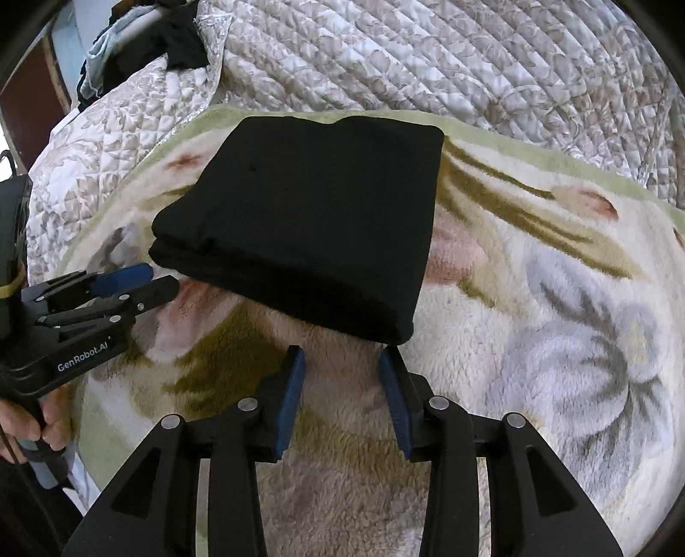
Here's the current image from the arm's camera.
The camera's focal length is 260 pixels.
Point (314, 284) is at a depth of 4.6 inches.
The distance between the lens and point (235, 474) is 1.9 inches.
Point (537, 139) has a depth from the camera of 9.8 inches.
Relative to the camera, point (186, 130) sits at a depth of 12.7 inches.
From the viewpoint of this photo, point (121, 363) is 5.0 inches away.
The camera is separated from point (295, 248) by 5.0 inches.
The estimated depth of point (143, 264) from the camera is 6.8 inches.
From point (235, 474) to point (143, 264) it is 7.7 inches.
